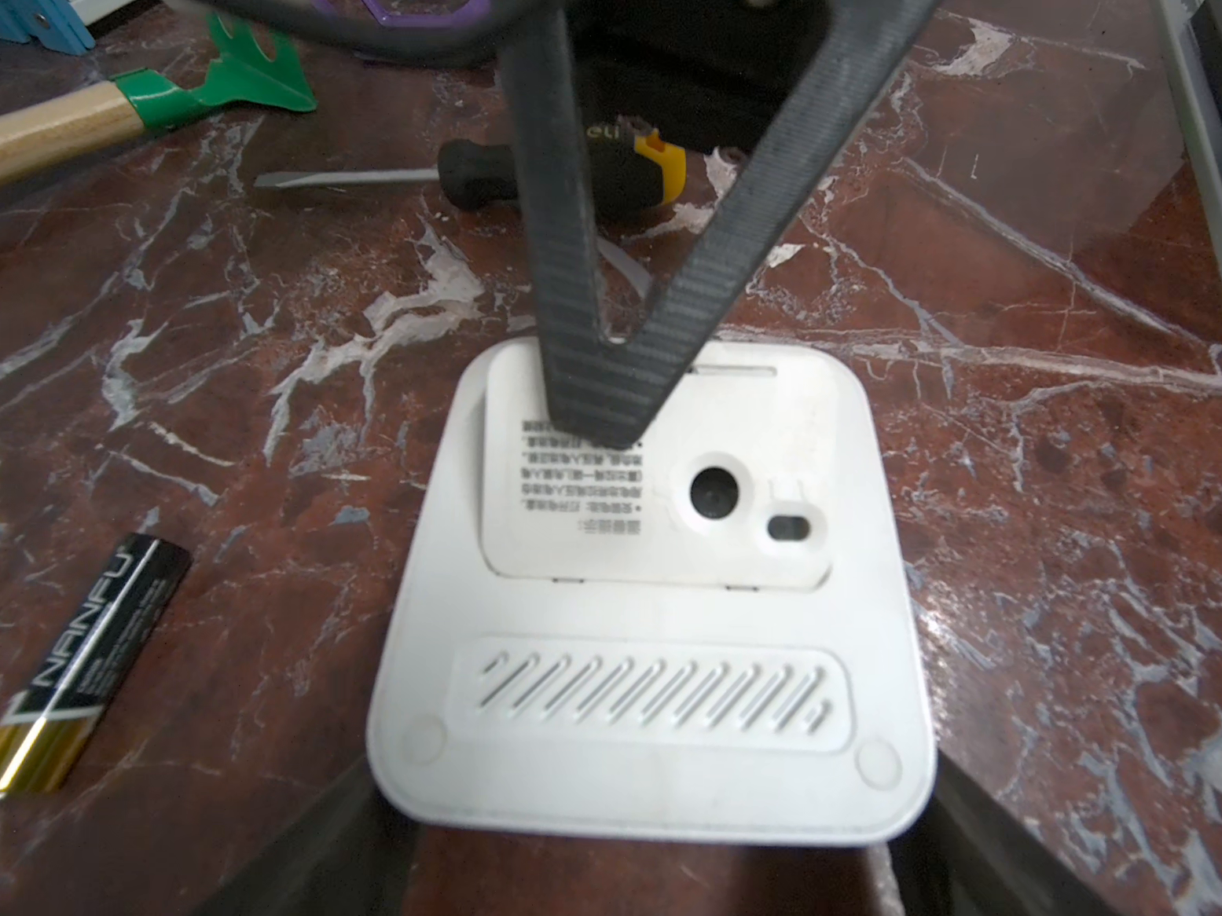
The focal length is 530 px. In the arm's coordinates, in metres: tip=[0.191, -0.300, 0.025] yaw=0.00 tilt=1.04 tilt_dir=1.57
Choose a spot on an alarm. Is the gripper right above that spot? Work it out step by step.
Alarm: at (650, 632)
Going straight down, the gripper lands at: (650, 762)
Offset right in the picture ≈ 0.000 m
Offset up in the picture ≈ 0.014 m
Picture right, in the arm's axes = (cos(yaw), sin(yaw)) = (cos(0.00), sin(0.00)) = (1.000, 0.000)
Picture up, in the arm's axes = (-sin(yaw), cos(yaw)) = (0.000, 1.000)
Move = offset right × picture right + offset up × picture up = 0.000 × (1.000, 0.000) + 0.014 × (0.000, 1.000) = (0.000, 0.014) m
Target = tip + move = (0.191, -0.300) + (0.000, 0.014) = (0.191, -0.286) m
Distance to move = √(0.000² + 0.014²) = 0.014 m
Lined up (within 0.02 m)? 0.014 < 0.02, so yes
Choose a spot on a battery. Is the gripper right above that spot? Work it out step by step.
Battery: at (82, 672)
Going straight down, the gripper lands at: (650, 762)
Offset right in the picture ≈ -0.116 m
Offset up in the picture ≈ 0.016 m
Picture right, in the arm's axes = (cos(yaw), sin(yaw)) = (cos(0.00), sin(0.00)) = (1.000, 0.000)
Picture up, in the arm's axes = (-sin(yaw), cos(yaw)) = (0.000, 1.000)
Move = offset right × picture right + offset up × picture up = -0.116 × (1.000, 0.000) + 0.016 × (0.000, 1.000) = (-0.116, 0.016) m
Target = tip + move = (0.191, -0.300) + (-0.116, 0.016) = (0.075, -0.284) m
Distance to move = √((-0.116)² + 0.016²) = 0.117 m
Lined up (within 0.02 m)? 0.117 ≥ 0.02, so no
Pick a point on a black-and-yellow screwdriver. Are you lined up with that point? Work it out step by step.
Black-and-yellow screwdriver: at (625, 177)
Going straight down, the gripper lands at: (650, 762)
Offset right in the picture ≈ -0.009 m
Offset up in the picture ≈ 0.166 m
Picture right, in the arm's axes = (cos(yaw), sin(yaw)) = (cos(0.00), sin(0.00)) = (1.000, 0.000)
Picture up, in the arm's axes = (-sin(yaw), cos(yaw)) = (0.000, 1.000)
Move = offset right × picture right + offset up × picture up = -0.009 × (1.000, 0.000) + 0.166 × (0.000, 1.000) = (-0.009, 0.166) m
Target = tip + move = (0.191, -0.300) + (-0.009, 0.166) = (0.182, -0.134) m
Distance to move = √((-0.009)² + 0.166²) = 0.166 m
Lined up (within 0.02 m)? 0.166 ≥ 0.02, so no
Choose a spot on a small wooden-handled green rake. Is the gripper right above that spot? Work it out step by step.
Small wooden-handled green rake: at (62, 127)
Going straight down, the gripper lands at: (650, 762)
Offset right in the picture ≈ -0.218 m
Offset up in the picture ≈ 0.195 m
Picture right, in the arm's axes = (cos(yaw), sin(yaw)) = (cos(0.00), sin(0.00)) = (1.000, 0.000)
Picture up, in the arm's axes = (-sin(yaw), cos(yaw)) = (0.000, 1.000)
Move = offset right × picture right + offset up × picture up = -0.218 × (1.000, 0.000) + 0.195 × (0.000, 1.000) = (-0.218, 0.195) m
Target = tip + move = (0.191, -0.300) + (-0.218, 0.195) = (-0.027, -0.105) m
Distance to move = √((-0.218)² + 0.195²) = 0.292 m
Lined up (within 0.02 m)? 0.292 ≥ 0.02, so no
